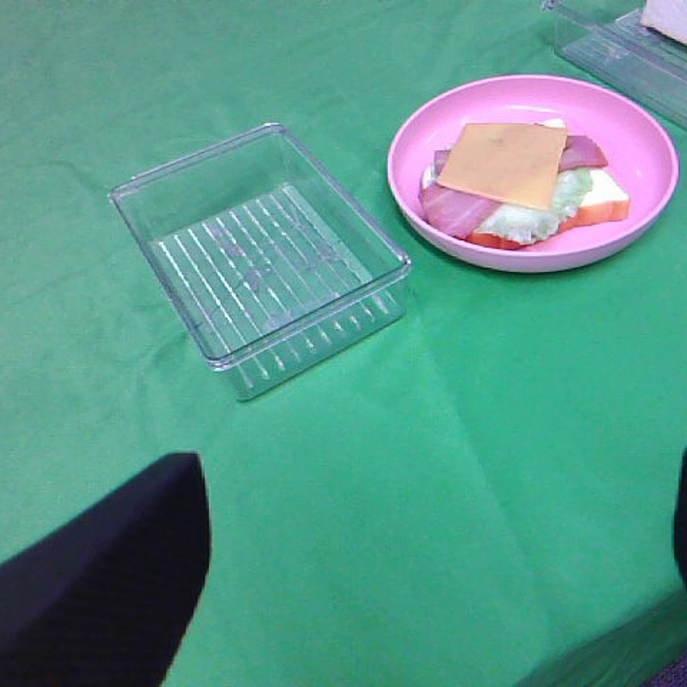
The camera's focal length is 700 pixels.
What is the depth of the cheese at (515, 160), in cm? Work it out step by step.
Physical span: about 7.8 cm
Opposite edges: (455, 144), (556, 171)
Span in the image = sqrt((556 - 455)^2 + (171 - 144)^2) = 105 px
Depth = focal length * physical span / span in the image = 700 * 7.8 / 105 = 52.0 cm
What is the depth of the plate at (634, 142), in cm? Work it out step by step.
Physical span: about 20.7 cm
Opposite edges: (388, 173), (677, 173)
Span in the image = 677 - 388 = 289 px
Depth = focal length * physical span / span in the image = 700 * 20.7 / 289 = 50.1 cm
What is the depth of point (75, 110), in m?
0.643
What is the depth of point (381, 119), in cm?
61.4
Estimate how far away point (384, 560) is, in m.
0.362
